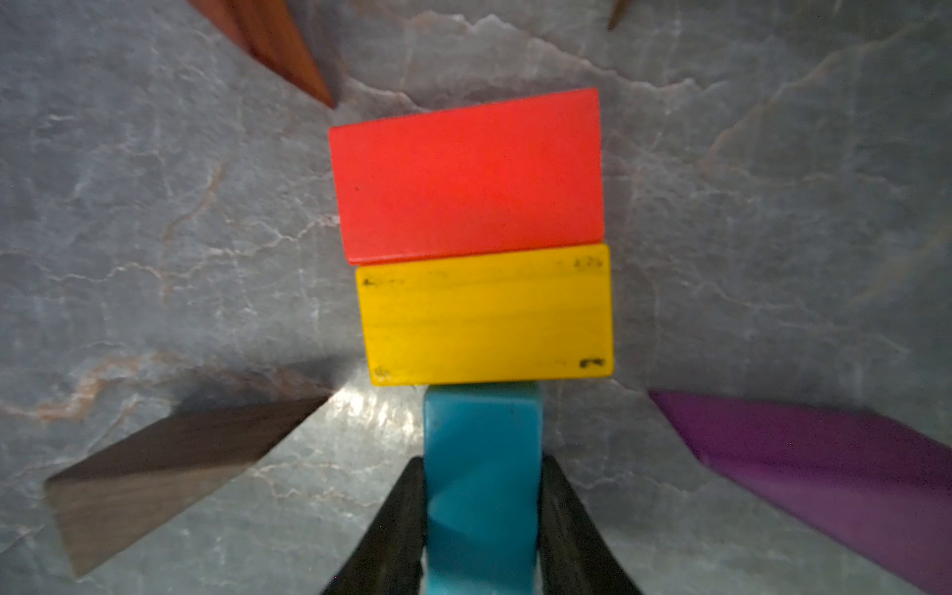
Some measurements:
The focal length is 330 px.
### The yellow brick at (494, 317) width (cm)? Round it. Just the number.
3

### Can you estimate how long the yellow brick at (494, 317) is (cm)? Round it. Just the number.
6

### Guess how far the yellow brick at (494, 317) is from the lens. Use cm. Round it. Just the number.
8

